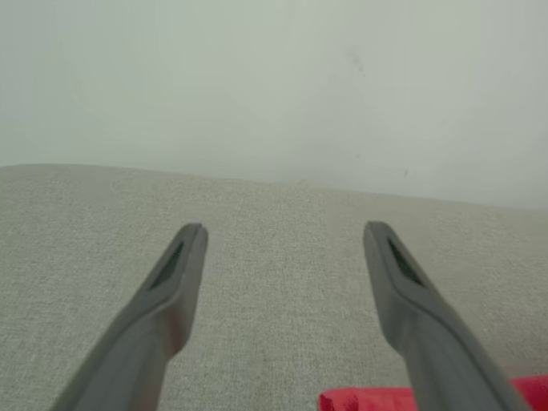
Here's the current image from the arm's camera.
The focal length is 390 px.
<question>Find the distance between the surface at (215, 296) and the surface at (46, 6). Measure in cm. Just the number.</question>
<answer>52.5</answer>
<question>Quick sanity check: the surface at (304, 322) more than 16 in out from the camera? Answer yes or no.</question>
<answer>No</answer>
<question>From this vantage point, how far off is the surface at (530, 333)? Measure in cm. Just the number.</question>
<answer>24.8</answer>
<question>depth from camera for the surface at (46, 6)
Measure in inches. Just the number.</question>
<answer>21.2</answer>
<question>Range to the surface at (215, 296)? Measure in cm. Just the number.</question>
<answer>25.2</answer>
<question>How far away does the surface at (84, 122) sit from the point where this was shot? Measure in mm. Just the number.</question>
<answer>628</answer>
